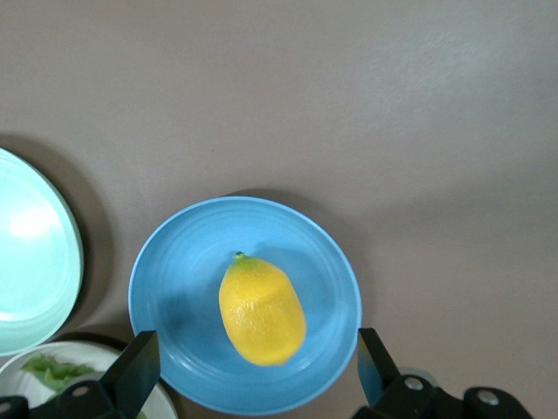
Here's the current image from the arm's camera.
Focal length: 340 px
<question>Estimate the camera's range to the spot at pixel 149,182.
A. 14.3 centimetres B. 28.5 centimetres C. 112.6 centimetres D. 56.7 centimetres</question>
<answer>B</answer>
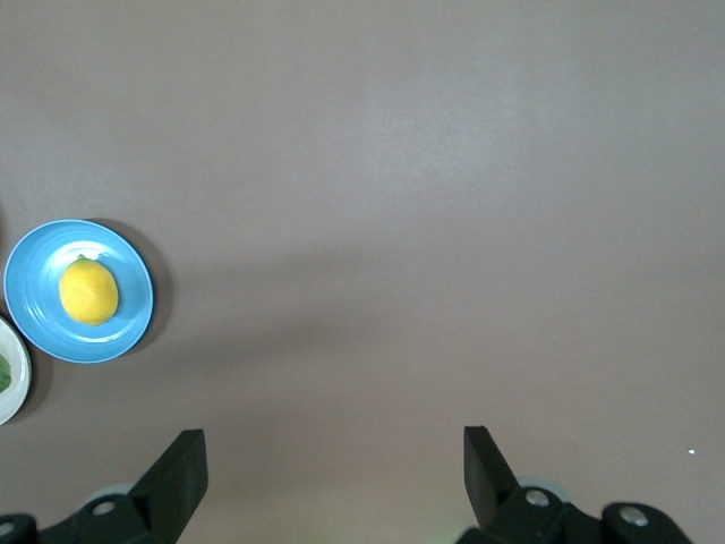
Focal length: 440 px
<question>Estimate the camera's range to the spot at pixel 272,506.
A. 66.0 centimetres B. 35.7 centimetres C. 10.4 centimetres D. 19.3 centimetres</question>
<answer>A</answer>
